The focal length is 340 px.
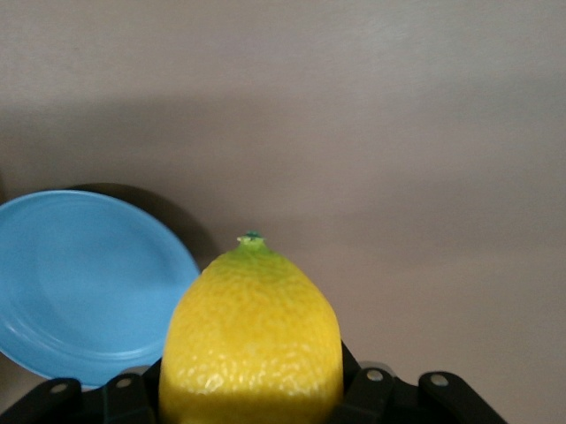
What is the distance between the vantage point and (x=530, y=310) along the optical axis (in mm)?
343

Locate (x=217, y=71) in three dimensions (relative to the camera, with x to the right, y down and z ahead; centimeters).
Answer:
(-5.0, -10.5, 25.2)

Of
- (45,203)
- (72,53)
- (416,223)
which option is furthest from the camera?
(416,223)

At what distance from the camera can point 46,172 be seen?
272mm

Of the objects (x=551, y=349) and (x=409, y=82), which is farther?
(x=551, y=349)

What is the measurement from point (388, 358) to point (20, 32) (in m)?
0.423

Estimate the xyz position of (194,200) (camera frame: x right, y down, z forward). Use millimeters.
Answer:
(-76, -11, 287)

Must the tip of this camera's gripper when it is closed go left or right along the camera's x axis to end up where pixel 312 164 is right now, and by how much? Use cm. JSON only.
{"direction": "right", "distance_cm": 3.3}

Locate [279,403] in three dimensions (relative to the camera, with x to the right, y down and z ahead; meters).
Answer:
(-0.002, 0.051, 0.091)

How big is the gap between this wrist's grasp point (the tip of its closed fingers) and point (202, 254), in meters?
0.157

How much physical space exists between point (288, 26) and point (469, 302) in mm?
301

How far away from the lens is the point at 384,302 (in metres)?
0.333

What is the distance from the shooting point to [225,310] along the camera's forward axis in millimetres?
101

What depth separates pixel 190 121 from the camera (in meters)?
0.264

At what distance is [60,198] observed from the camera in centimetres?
26.3

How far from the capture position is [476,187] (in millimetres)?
293

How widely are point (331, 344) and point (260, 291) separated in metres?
0.029

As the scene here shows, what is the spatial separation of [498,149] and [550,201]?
7.4 centimetres

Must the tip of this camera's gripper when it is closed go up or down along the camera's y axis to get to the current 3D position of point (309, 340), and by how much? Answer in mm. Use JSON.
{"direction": "up", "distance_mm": 22}

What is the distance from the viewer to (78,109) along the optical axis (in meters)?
0.257

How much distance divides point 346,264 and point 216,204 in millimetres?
129

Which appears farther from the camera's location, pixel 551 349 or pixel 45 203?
pixel 551 349

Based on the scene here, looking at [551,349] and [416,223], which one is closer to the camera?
[416,223]

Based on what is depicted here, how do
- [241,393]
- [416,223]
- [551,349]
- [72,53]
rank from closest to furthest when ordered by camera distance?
1. [241,393]
2. [72,53]
3. [416,223]
4. [551,349]

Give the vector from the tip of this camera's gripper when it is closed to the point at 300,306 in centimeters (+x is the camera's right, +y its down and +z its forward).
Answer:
(1.5, -3.1, -5.7)

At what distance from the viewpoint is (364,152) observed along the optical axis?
0.278 meters

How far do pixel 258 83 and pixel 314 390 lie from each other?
0.721ft
